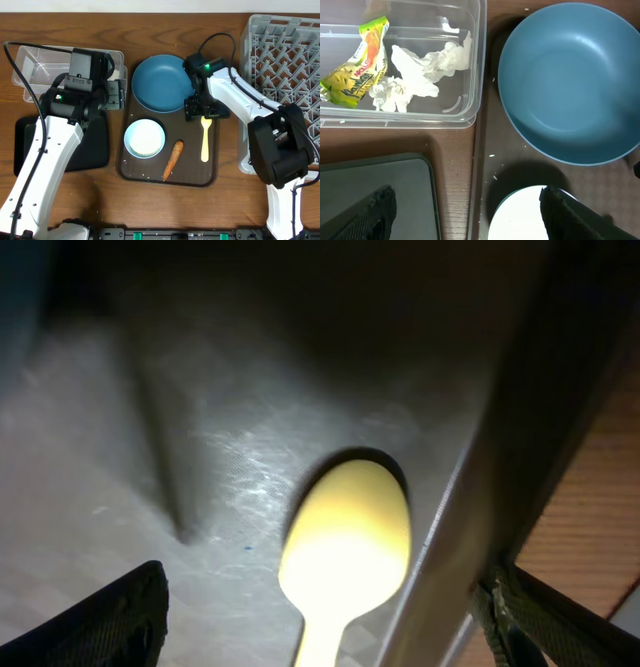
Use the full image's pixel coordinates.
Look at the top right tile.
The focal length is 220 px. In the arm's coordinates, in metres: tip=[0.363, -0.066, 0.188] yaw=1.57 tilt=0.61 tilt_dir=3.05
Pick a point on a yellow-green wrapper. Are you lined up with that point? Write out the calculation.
Yellow-green wrapper: pixel (356, 69)
Going straight down, the gripper lands at: (457, 167)
Error right in the image: about -0.124 m
Error up in the image: about 0.117 m
Image right, in the arm's axes = (cos(yaw), sin(yaw)) = (cos(1.57), sin(1.57)) = (0.001, 1.000)
Image up, in the arm's axes = (-sin(yaw), cos(yaw)) = (-1.000, 0.001)
Move = error right * image right + error up * image up = -0.124 * (0.001, 1.000) + 0.117 * (-1.000, 0.001) = (-0.117, -0.124) m
New position = tip + move = (0.363, -0.066) + (-0.117, -0.124) = (0.246, -0.190) m
Distance to move = sqrt((-0.117)^2 + (-0.124)^2) = 0.170 m
Lined up (within 0.02 m)? 0.170 >= 0.02, so no
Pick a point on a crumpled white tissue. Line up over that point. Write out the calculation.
Crumpled white tissue: pixel (420, 74)
Going straight down, the gripper lands at: (457, 167)
Error right in the image: about -0.046 m
Error up in the image: about 0.111 m
Image right, in the arm's axes = (cos(yaw), sin(yaw)) = (cos(1.57), sin(1.57)) = (0.001, 1.000)
Image up, in the arm's axes = (-sin(yaw), cos(yaw)) = (-1.000, 0.001)
Move = error right * image right + error up * image up = -0.046 * (0.001, 1.000) + 0.111 * (-1.000, 0.001) = (-0.111, -0.046) m
New position = tip + move = (0.363, -0.066) + (-0.111, -0.046) = (0.252, -0.112) m
Distance to move = sqrt((-0.111)^2 + (-0.046)^2) = 0.120 m
Lined up to begin with (within 0.02 m)? 0.120 >= 0.02, so no
